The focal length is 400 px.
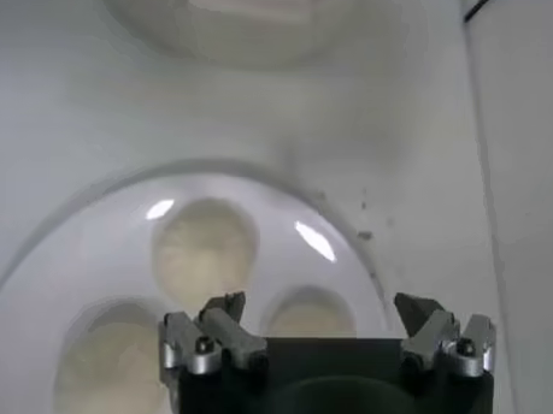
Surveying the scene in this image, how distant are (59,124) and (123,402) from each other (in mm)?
233

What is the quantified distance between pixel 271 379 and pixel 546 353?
35.4 cm

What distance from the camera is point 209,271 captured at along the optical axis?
1.118 feet

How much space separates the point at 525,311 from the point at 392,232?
16.0cm

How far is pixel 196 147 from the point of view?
364 mm

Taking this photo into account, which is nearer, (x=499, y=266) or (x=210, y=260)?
(x=210, y=260)

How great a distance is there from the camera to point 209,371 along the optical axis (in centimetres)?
14.1

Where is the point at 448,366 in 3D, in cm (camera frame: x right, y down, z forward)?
(6.5, 6.0, 14.3)

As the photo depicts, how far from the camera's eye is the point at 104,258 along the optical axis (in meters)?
0.323

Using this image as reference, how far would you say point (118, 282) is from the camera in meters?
0.325

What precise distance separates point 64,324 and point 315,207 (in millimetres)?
223

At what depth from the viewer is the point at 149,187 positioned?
1.088ft

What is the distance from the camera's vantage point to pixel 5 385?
292mm

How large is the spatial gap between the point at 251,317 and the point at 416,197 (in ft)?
0.670

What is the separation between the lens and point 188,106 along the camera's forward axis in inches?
14.56

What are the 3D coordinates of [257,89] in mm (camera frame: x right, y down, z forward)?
(-18, -114, 387)

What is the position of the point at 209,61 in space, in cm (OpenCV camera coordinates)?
(-6.4, -13.9, 38.2)

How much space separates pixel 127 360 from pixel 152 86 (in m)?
0.235

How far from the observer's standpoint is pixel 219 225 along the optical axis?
348 millimetres

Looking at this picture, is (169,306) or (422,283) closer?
(169,306)
